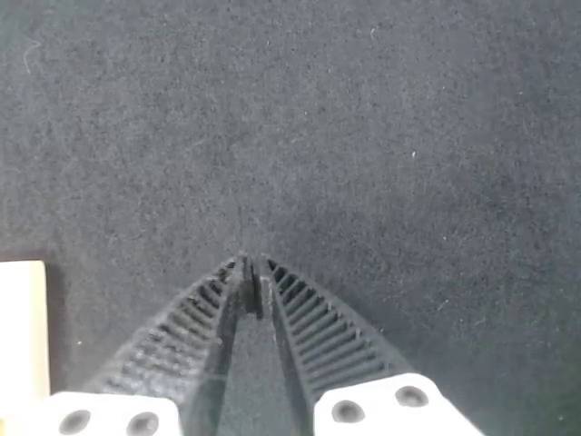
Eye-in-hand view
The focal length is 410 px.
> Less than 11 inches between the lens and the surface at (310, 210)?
Yes
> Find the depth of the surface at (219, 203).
5.7 inches
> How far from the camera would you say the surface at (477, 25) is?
5.9 inches
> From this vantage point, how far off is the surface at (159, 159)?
5.8 inches
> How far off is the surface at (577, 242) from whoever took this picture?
5.5 inches
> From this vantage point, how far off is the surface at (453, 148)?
5.7 inches
